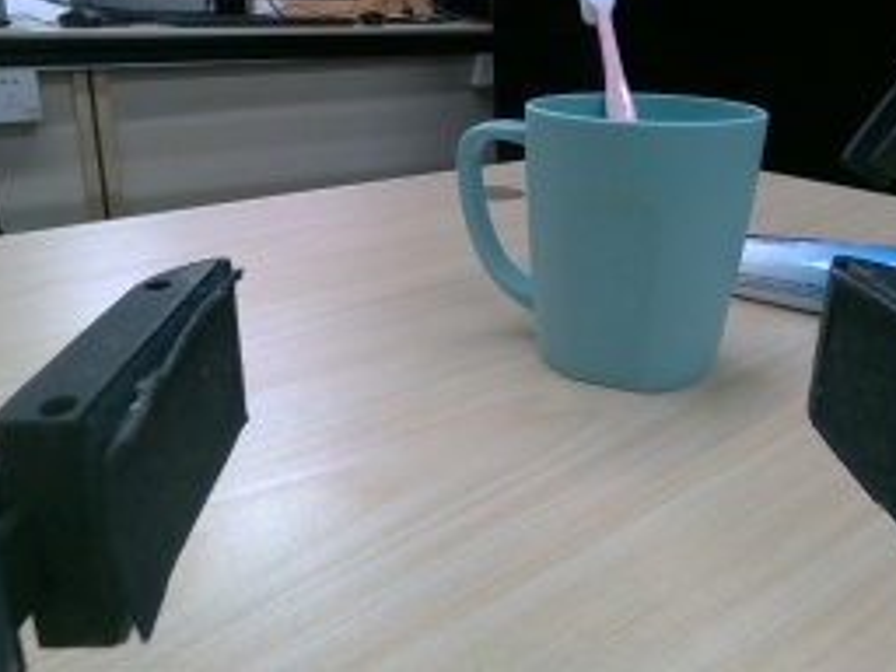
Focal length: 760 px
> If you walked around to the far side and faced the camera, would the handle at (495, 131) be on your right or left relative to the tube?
Right.
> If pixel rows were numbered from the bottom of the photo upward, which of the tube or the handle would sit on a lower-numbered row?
The tube.
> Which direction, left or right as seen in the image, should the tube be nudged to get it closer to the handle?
Left.
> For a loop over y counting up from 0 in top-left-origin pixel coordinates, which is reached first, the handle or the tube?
The handle.
